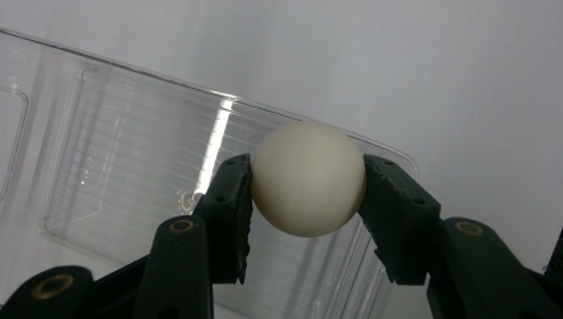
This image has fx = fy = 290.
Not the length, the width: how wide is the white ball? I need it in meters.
To fit around the white ball, the fingers should spread 0.033 m.
